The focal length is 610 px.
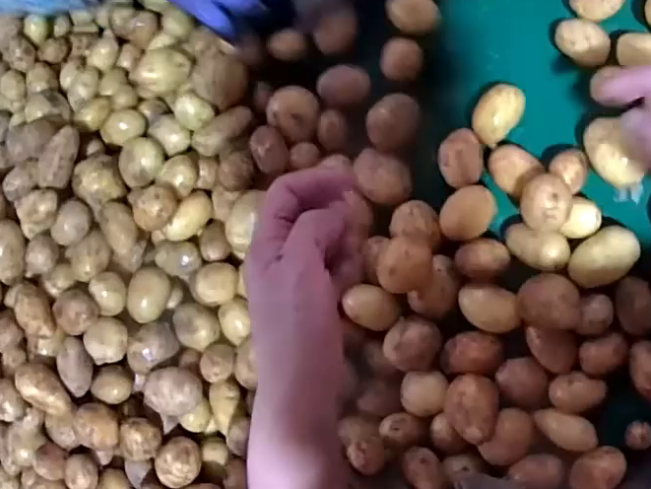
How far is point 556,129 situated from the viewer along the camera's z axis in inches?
17.07

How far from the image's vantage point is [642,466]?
39.5 cm

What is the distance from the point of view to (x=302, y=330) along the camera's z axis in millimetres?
320

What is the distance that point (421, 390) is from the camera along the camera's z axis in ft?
1.524

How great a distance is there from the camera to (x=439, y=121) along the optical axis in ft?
1.553
